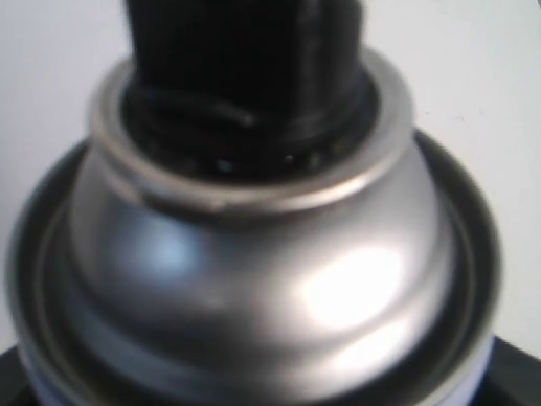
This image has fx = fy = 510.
Question: When you look at this photo, can you tell me which of the two, pixel [196, 171] or pixel [25, 188], is positioned farther away from the camera that took it?
a. pixel [196, 171] b. pixel [25, 188]
Answer: b

Question: Judging by depth only, is pixel [9, 93] nearer to the viewer than pixel [181, 162]?
a. No b. Yes
Answer: a

Question: How much farther off is pixel [452, 40] than pixel [504, 403]?
a. 0.706 meters b. 0.165 meters c. 1.460 meters d. 0.342 meters
Answer: d

Question: Determine whether pixel [459, 8] is located at a distance greater than 0.2 meters from the camera.
a. Yes b. No
Answer: a

Question: Give an estimate of the distance between pixel [196, 171] and pixel [504, 403].
a. 0.053 meters b. 0.098 meters
Answer: a

Question: How much distance lies between pixel [25, 188] and pixel [181, 162], point to point?
a. 0.182 meters b. 0.281 meters c. 0.432 meters
Answer: a

Question: Using depth, how far is pixel [459, 8] from pixel [452, 40]?
a. 0.009 meters b. 0.004 meters c. 0.033 meters d. 0.017 meters
Answer: c

